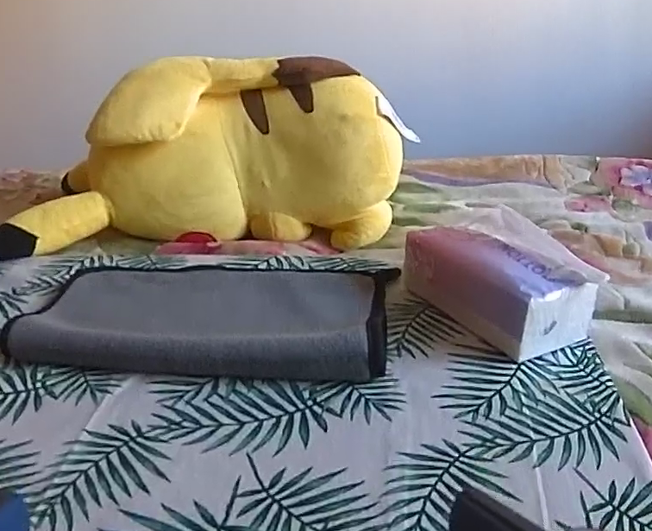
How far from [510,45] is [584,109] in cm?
26.3

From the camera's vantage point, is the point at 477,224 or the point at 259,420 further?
the point at 477,224

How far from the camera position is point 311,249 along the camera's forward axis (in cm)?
72.5

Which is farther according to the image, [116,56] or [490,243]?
[116,56]

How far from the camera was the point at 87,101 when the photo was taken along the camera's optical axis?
173.1cm

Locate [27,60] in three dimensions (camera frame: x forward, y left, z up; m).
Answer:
(1.688, 0.860, 0.634)

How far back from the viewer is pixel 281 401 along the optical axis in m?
0.41

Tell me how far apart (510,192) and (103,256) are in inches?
21.86

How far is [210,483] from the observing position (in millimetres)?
332

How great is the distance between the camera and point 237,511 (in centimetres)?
31.2

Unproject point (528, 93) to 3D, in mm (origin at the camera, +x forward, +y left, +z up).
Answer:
(1615, -546, 465)

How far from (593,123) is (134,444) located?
1599 mm

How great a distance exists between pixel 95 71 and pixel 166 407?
1.55 metres

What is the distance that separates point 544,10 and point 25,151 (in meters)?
1.55

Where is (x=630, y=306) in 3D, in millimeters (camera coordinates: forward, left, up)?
(580, -302, -32)

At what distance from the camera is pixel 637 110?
5.198 feet

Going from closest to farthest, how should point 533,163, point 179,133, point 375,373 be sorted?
1. point 375,373
2. point 179,133
3. point 533,163

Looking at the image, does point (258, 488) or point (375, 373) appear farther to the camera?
point (375, 373)

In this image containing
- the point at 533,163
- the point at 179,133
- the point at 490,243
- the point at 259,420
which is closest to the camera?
the point at 259,420

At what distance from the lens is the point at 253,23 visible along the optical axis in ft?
5.30

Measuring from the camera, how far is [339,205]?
72.2 cm

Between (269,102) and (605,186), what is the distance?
1.716ft

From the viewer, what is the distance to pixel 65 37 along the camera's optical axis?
5.441 feet
